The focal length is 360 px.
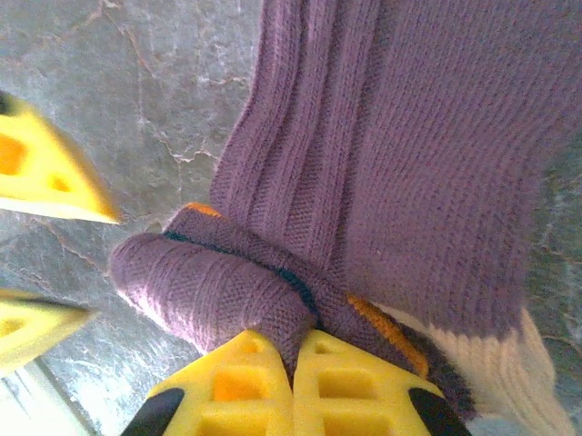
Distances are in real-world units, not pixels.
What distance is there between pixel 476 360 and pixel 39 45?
23.0 centimetres

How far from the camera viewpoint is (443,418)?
0.180ft

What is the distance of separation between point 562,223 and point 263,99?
0.08 m

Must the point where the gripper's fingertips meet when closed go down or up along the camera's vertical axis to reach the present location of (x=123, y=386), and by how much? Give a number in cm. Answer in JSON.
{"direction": "down", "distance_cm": 6.1}

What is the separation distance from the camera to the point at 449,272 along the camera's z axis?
0.07 m

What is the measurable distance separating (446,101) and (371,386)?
0.06 meters

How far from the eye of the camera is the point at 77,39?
6.34 inches

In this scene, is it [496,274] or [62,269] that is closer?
[496,274]

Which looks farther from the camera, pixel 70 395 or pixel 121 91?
pixel 70 395

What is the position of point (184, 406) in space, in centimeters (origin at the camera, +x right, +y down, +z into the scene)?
(-1.8, 3.2, 5.8)

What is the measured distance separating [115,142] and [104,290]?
82 mm

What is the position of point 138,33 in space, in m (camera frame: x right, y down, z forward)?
(-0.062, -0.072, 0.139)

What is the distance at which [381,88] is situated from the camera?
0.09 m

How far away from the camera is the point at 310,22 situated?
0.302 feet

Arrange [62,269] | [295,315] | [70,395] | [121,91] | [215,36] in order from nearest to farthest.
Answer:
[295,315] → [215,36] → [121,91] → [62,269] → [70,395]

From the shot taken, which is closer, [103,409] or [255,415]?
[255,415]

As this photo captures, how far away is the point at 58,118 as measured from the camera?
0.18 m

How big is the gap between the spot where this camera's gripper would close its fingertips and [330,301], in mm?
16

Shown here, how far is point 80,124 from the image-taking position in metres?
0.17

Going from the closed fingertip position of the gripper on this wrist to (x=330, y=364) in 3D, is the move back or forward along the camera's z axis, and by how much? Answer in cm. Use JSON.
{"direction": "back", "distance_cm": 2.2}

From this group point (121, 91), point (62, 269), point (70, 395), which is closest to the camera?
point (121, 91)

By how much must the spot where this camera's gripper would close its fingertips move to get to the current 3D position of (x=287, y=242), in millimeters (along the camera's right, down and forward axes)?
(-2, -28, 2)

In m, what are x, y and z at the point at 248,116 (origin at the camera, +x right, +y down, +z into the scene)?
(-0.013, -0.029, 0.104)

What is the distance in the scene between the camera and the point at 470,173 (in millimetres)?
73

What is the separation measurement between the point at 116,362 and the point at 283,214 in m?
0.16

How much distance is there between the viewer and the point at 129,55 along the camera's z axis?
0.473 feet

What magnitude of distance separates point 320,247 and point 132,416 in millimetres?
180
